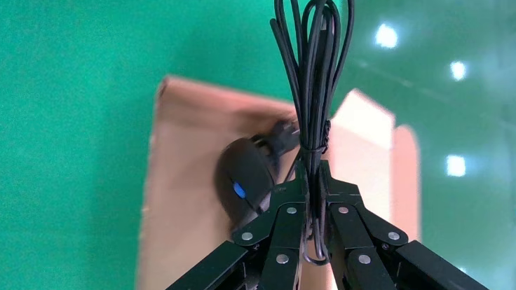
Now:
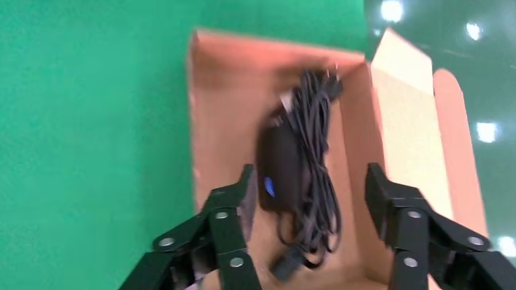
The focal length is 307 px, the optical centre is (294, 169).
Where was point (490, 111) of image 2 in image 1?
[456, 152]
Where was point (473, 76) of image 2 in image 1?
[446, 117]
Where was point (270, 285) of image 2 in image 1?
out of view
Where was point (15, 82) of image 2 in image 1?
out of view
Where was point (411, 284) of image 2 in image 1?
on the gripper
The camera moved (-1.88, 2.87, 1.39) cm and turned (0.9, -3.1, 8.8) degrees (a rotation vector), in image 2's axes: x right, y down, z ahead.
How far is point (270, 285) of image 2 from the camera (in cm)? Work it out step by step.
In image 1: out of view, so can't triangulate
Estimated depth ≈ 27.1 cm
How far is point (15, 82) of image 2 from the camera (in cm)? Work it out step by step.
In image 1: out of view, so can't triangulate
Estimated depth ≈ 21.3 cm
